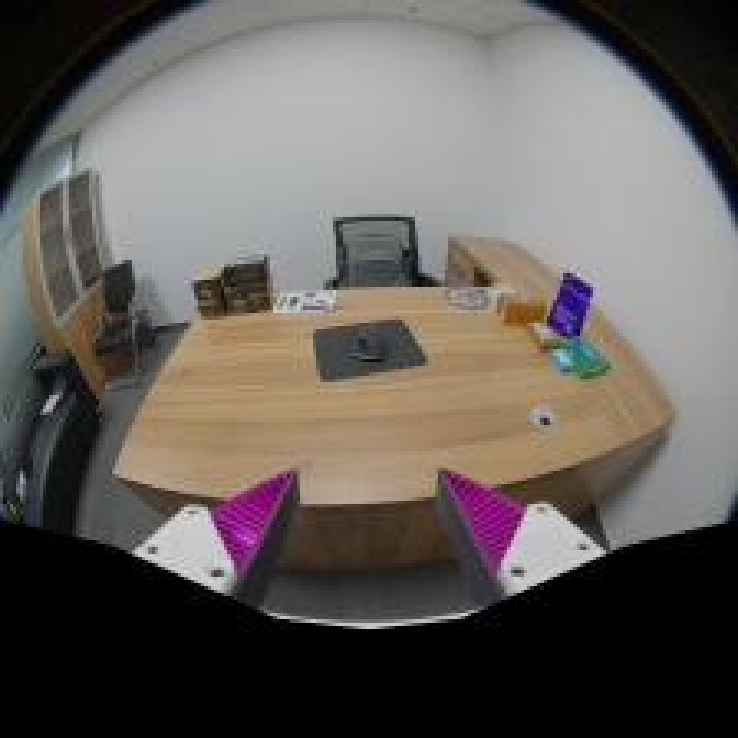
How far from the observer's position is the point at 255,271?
2.599 feet

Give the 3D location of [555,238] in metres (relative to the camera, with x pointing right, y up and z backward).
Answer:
(1.001, 0.695, -1.196)

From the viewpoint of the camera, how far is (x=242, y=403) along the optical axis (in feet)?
1.890

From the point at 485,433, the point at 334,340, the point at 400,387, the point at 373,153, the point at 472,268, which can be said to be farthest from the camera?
the point at 373,153

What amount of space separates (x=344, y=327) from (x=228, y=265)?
415 mm

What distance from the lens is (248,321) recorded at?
83.3 cm

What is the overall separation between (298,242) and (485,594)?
84.54 inches

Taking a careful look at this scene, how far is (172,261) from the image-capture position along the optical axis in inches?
72.23

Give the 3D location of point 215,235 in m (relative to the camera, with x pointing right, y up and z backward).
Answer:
(-1.152, 0.992, -1.773)

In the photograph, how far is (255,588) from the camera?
73 millimetres

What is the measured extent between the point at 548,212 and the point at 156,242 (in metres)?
2.790

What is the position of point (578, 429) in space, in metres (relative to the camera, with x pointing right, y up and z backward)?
(0.462, -0.138, -0.503)

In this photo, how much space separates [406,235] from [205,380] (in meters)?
1.192

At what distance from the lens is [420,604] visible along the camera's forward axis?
77.8 centimetres

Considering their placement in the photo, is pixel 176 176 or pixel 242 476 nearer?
pixel 242 476

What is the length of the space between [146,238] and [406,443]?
254.3cm

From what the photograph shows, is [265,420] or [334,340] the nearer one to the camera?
[265,420]

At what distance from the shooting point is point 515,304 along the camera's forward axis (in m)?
0.770

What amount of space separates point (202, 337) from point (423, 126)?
1847 mm

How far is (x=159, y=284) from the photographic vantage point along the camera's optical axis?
193.7 cm

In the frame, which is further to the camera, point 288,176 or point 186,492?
point 288,176

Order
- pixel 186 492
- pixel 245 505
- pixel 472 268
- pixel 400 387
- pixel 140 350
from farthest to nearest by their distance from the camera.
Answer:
pixel 140 350 → pixel 472 268 → pixel 400 387 → pixel 186 492 → pixel 245 505

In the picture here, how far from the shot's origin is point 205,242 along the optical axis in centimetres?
178.9
